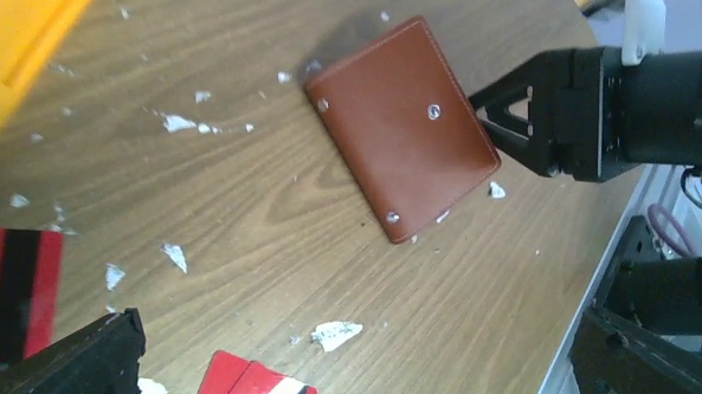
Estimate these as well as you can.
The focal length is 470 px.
Figure out the distance from the fingertips to the reddish-brown card holder @ 416,147.

Close to 0.177m.

